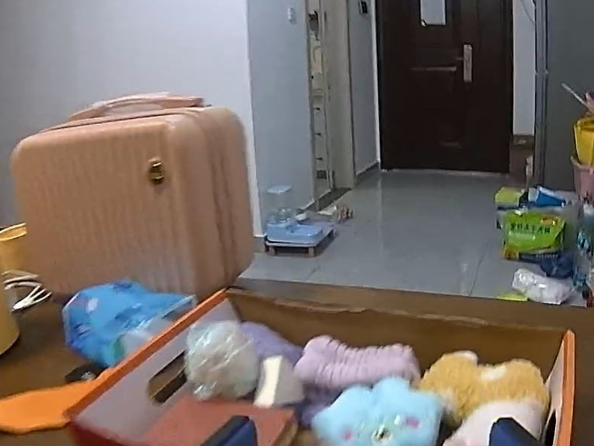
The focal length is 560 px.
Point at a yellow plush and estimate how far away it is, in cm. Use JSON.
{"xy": [486, 382], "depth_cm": 39.5}
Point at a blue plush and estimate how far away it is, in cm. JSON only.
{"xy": [377, 420], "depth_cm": 38.3}
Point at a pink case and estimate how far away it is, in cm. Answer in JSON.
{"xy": [135, 199], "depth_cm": 57.1}
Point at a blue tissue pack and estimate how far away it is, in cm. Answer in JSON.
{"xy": [120, 315], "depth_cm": 51.4}
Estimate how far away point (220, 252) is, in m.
0.624
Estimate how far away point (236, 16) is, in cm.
248.4
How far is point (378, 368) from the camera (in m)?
0.435
